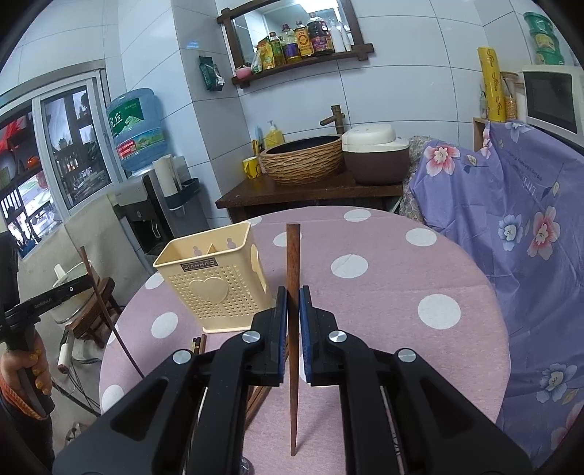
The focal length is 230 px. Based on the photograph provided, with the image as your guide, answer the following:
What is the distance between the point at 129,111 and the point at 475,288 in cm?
127.2

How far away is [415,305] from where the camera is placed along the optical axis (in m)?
0.30

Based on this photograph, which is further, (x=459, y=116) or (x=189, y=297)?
(x=459, y=116)

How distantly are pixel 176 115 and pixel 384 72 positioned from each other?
103.4 cm

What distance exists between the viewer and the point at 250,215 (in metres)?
1.02

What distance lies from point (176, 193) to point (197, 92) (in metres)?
0.48

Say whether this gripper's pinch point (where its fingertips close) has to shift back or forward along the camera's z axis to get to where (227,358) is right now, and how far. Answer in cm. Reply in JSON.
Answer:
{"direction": "back", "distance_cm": 6.2}

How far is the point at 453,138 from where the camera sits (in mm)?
866

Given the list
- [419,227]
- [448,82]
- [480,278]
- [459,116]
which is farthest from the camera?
[459,116]

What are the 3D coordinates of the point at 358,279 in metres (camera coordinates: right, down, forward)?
(0.117, 0.077, 0.379)

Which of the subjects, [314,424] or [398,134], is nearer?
[314,424]

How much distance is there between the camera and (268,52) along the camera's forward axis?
0.85 meters

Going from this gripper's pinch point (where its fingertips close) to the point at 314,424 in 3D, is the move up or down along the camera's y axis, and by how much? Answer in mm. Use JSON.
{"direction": "down", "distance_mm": 179}

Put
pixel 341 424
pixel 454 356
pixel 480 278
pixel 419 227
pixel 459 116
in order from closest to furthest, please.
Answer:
1. pixel 341 424
2. pixel 454 356
3. pixel 480 278
4. pixel 419 227
5. pixel 459 116

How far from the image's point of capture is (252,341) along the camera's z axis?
3.07 inches

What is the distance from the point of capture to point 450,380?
179 millimetres

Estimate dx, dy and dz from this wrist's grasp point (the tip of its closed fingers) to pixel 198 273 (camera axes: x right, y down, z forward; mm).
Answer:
(-125, 13, 143)

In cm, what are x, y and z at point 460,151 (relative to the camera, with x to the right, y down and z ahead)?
(56.7, -28.6, 55.9)

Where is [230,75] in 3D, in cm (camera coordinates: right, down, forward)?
(-35.6, -92.5, 101.8)

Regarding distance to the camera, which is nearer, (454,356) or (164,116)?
(454,356)

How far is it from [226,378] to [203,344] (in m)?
0.32

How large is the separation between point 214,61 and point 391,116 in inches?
38.63

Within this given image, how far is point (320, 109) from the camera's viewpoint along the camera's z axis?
3.411 feet

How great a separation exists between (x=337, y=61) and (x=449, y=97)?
1.957 ft

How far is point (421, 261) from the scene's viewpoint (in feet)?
1.22

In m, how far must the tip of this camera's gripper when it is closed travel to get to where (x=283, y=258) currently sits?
0.36

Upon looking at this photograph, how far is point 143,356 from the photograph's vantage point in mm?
307
